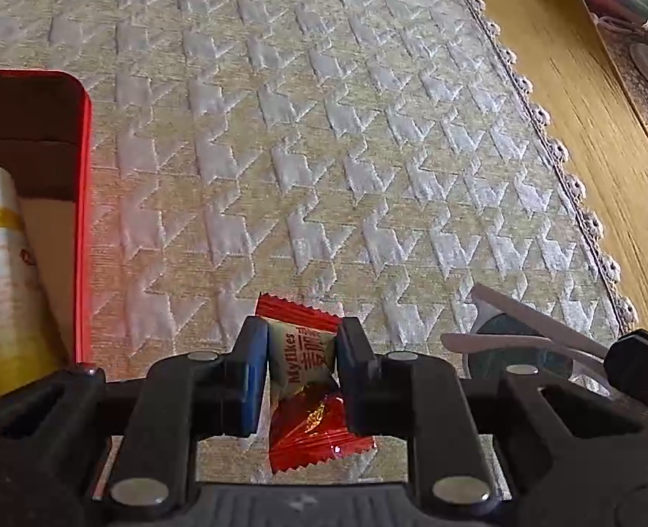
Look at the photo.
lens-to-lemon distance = lemon not visible
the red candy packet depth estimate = 13.6 cm
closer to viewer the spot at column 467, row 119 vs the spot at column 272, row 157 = the spot at column 272, row 157
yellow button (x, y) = not in the image
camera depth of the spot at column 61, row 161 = 25.0 cm
